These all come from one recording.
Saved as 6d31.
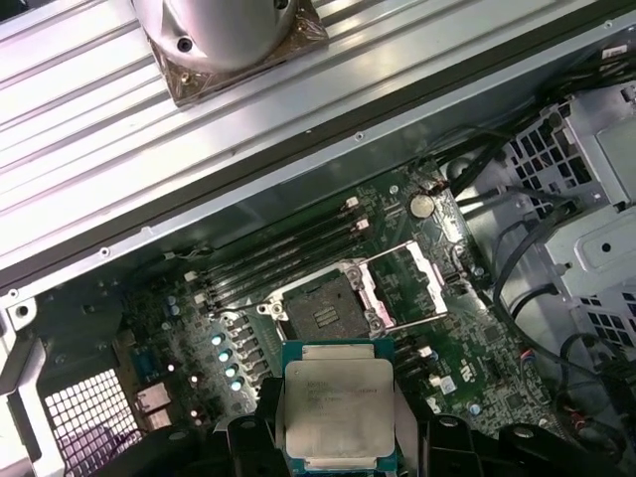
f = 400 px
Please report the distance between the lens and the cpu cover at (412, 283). That's 13.2 inches.
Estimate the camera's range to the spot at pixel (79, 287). Somewhere near 9.8 inches.
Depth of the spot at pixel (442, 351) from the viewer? Looks like 13.1 inches.
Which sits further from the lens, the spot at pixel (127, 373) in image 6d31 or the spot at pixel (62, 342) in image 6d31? The spot at pixel (127, 373) in image 6d31.
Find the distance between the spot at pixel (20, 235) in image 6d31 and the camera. It's 14.3 inches away.
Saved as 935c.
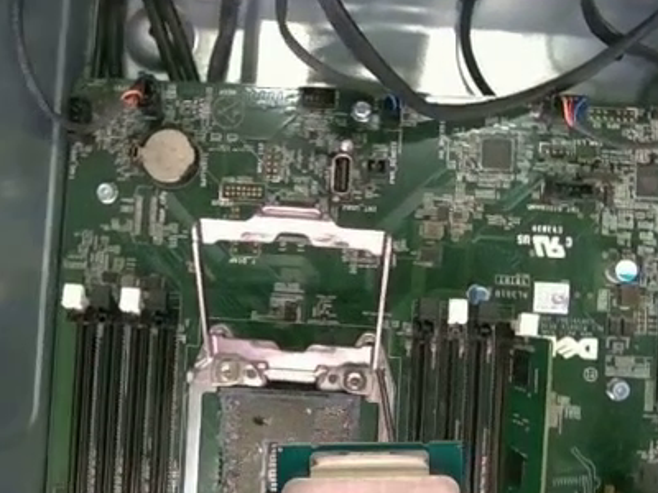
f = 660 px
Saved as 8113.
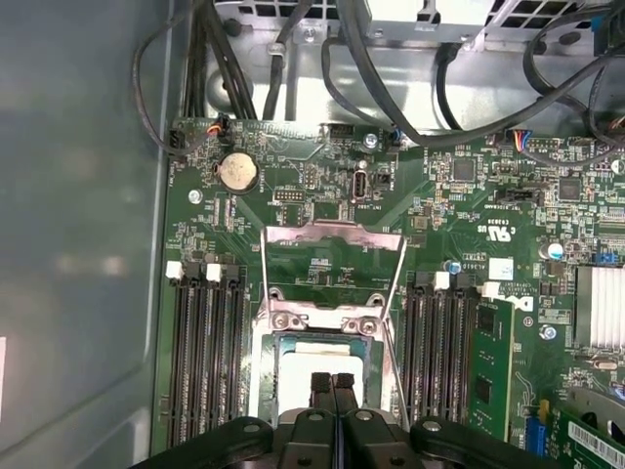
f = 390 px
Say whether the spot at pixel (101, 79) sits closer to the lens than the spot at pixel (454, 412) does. Yep.
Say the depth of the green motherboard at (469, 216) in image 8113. Somewhere near 8.3 inches.
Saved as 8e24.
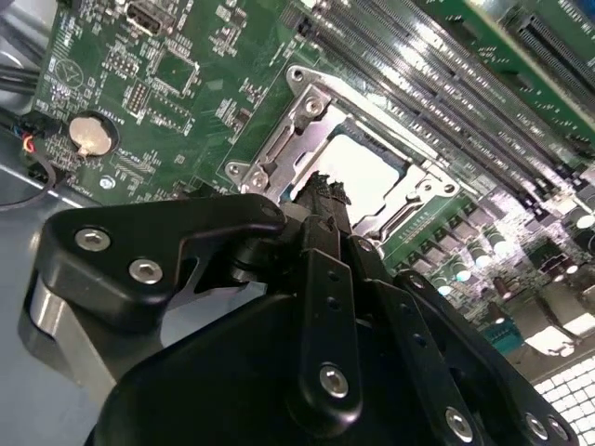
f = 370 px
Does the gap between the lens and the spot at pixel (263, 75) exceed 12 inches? Nope.
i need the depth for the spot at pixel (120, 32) The camera is 6.1 inches from the spot at pixel (120, 32).
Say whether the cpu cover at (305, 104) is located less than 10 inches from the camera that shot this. Yep.
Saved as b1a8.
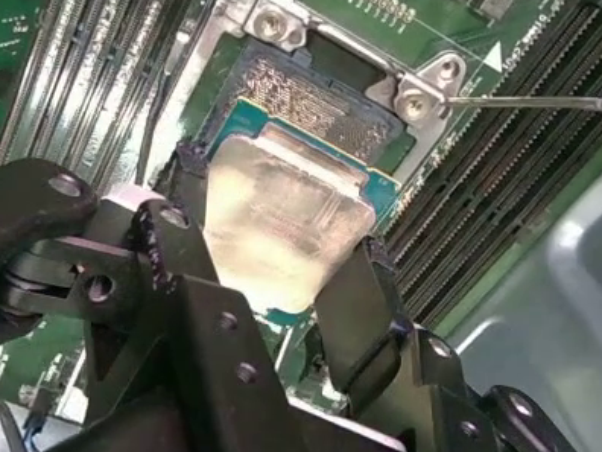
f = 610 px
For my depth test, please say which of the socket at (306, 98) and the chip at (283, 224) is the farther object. That's the socket.
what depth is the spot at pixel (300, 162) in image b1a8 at Estimated at 5.6 inches.
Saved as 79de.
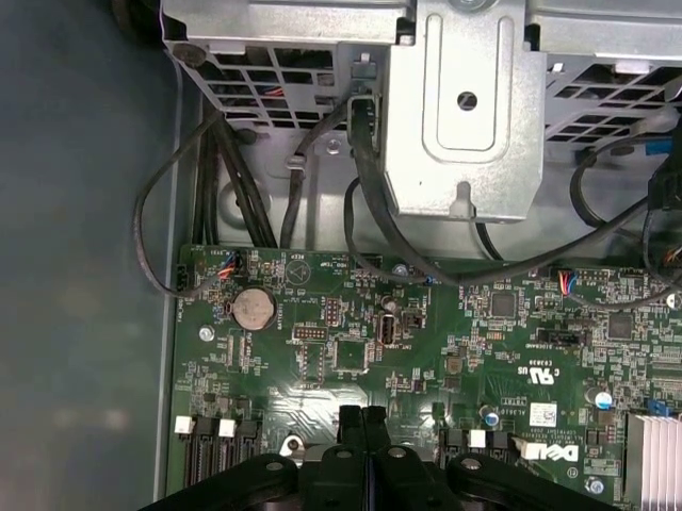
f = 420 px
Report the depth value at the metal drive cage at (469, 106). That's 5.1 inches.
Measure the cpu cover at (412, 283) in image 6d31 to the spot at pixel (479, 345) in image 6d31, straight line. Close to 3.0 inches.
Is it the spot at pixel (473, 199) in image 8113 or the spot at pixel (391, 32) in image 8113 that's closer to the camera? The spot at pixel (391, 32) in image 8113 is closest.
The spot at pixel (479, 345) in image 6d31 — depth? Roughly 13.1 inches from the viewpoint.
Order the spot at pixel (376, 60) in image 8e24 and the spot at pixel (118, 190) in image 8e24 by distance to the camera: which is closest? The spot at pixel (376, 60) in image 8e24 is closer to the camera.
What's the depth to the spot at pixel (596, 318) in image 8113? Its depth is about 7.7 inches.
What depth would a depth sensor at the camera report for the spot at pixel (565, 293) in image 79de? I'd say 7.5 inches.
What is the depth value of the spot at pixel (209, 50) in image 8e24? Maybe 6.1 inches.
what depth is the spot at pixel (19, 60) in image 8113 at About 4.0 inches.
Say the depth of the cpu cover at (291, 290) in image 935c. Looks like 9.6 inches.
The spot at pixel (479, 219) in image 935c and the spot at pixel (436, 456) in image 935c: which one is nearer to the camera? It's the spot at pixel (436, 456) in image 935c.
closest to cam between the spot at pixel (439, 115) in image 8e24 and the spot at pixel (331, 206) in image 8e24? That would be the spot at pixel (331, 206) in image 8e24.
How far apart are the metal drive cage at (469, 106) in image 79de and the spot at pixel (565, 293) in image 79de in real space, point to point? About 4.2 inches.
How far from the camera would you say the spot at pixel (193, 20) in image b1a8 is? Close to 6.4 inches.
